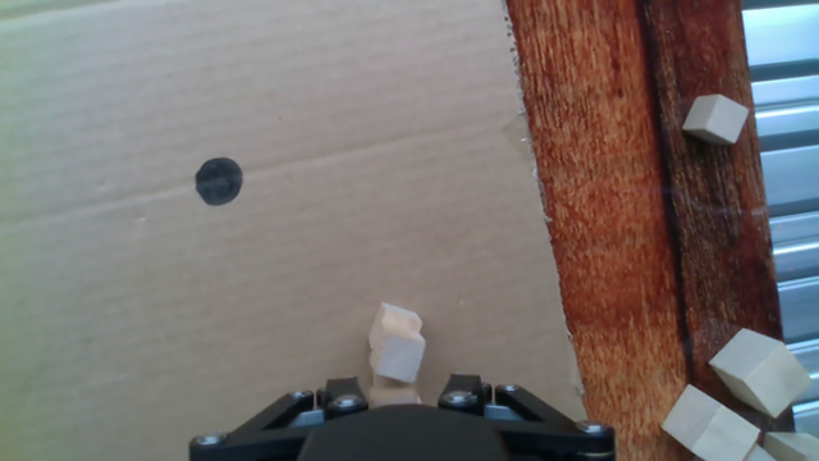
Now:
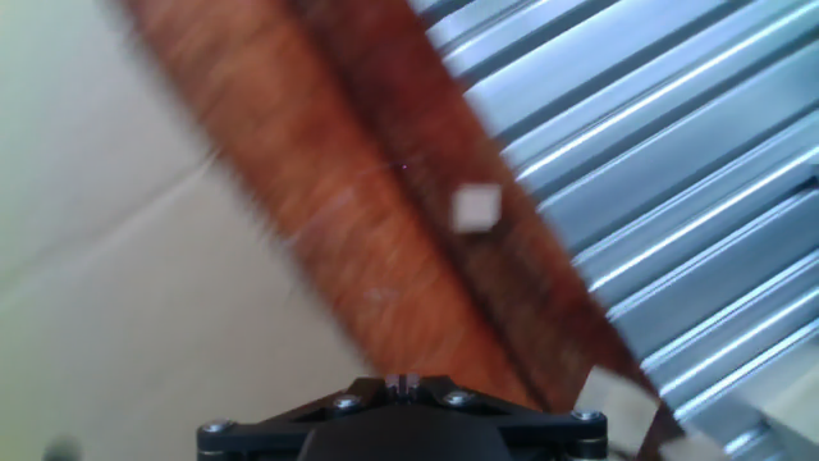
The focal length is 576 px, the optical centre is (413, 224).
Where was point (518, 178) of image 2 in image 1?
[754, 115]
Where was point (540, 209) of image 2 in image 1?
[760, 154]
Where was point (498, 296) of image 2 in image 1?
[690, 221]
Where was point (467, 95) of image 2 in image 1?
[742, 13]
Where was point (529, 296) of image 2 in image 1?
[717, 233]
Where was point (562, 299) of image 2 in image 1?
[744, 250]
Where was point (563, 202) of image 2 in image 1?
[782, 157]
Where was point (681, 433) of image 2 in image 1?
[792, 428]
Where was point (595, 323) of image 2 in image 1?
[764, 286]
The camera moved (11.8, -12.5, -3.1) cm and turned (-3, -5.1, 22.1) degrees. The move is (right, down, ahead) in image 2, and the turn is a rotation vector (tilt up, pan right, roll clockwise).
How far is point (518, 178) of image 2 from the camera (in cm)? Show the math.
Match in image 1: (754, 115)
Lens distortion: small
With the camera's turn undone = (754, 115) rotated by (3, 5.1, -22.1) degrees = (754, -63)
Parallax in y = -63 − 178 = -241 px
Pixels from centre = -63 − 224 = -287 px
Depth = (focal length × move down − pixels from centre × move ahead) / parallax = (576 × (-12.5) − (-287) × (-3.1)) / (-241) = (-7200 − 889.7) / (-241) = -8089.7 / (-241) = 33.6 cm
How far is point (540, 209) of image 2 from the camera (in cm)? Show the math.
Match in image 1: (760, 154)
Lens distortion: small
With the camera's turn undone = (760, 154) rotated by (3, 5.1, -22.1) degrees = (775, -26)
Parallax in x = 775 − 540 = 235 px
Pixels from centre = 775 − 413 = 362 px
Depth = (focal length × move right − pixels from centre × move ahead) / parallax = (576 × 11.8 − 362 × (-3.1)) / 235 = (6796.8 − (-1122.2)) / 235 = 7919 / 235 = 33.7 cm
